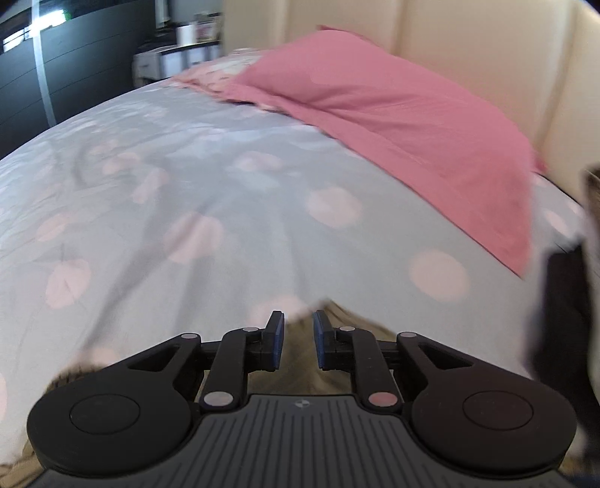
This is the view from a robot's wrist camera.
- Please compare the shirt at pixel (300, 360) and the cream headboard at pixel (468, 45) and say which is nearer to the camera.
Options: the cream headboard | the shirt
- the shirt
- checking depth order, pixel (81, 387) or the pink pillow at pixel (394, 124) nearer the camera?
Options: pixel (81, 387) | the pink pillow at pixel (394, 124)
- pixel (81, 387)
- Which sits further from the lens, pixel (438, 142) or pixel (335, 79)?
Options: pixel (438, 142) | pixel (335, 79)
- pixel (335, 79)
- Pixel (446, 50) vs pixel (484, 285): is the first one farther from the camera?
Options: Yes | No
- Yes
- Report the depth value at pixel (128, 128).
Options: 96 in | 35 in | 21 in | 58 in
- 21 in
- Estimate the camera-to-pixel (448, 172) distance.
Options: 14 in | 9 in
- 14 in
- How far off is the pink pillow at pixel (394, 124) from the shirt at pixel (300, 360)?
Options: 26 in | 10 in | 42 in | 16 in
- 16 in
